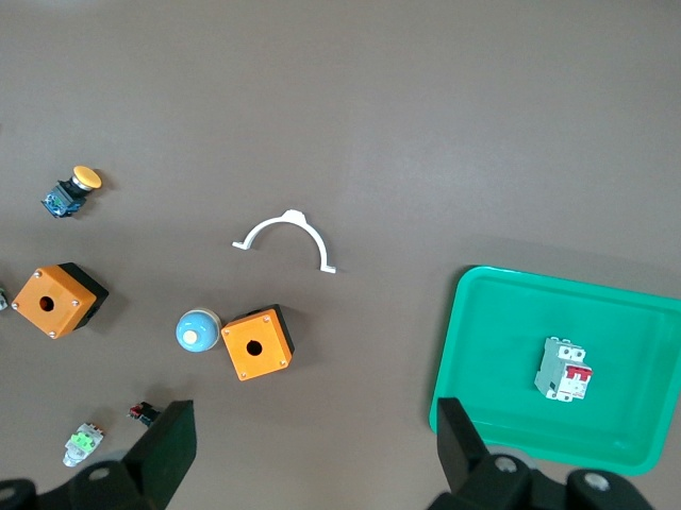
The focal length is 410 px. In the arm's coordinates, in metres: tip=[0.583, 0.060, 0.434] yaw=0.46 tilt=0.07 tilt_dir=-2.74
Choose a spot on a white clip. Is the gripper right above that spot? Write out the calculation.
White clip: pixel (292, 217)
Spot straight below the gripper: (354, 263)
Error right in the image: about -0.087 m
Error up in the image: about 0.069 m
Image right, in the arm's axes = (cos(yaw), sin(yaw)) = (cos(0.46), sin(0.46)) = (0.896, 0.444)
Image up, in the arm's axes = (-sin(yaw), cos(yaw)) = (-0.444, 0.896)
Move = error right * image right + error up * image up = -0.087 * (0.896, 0.444) + 0.069 * (-0.444, 0.896) = (-0.109, 0.023) m
New position = tip + move = (0.583, 0.060) + (-0.109, 0.023) = (0.474, 0.083) m
Distance to move = sqrt((-0.109)^2 + 0.023^2) = 0.111 m
Lined up (within 0.02 m)? 0.111 >= 0.02, so no
